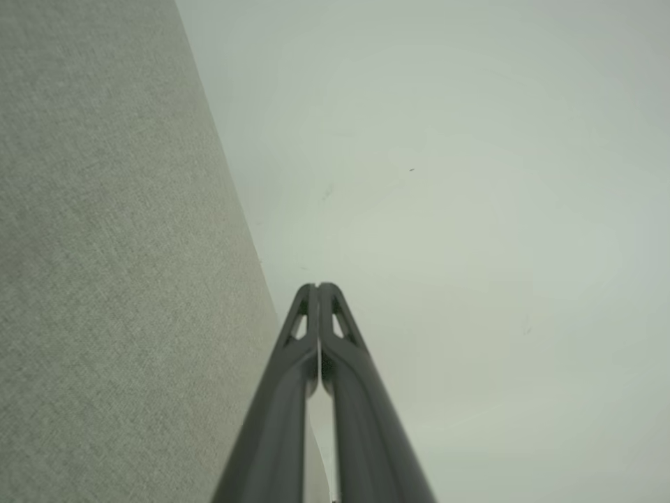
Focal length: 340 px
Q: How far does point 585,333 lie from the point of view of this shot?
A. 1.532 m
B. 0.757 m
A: B
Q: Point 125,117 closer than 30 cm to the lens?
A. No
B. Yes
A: B
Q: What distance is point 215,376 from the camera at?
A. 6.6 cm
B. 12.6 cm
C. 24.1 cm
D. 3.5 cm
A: C
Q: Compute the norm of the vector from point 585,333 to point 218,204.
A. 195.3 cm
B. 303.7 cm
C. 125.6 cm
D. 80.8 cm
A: D
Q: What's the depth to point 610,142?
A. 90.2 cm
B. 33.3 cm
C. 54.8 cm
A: C
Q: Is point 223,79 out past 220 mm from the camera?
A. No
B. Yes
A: B
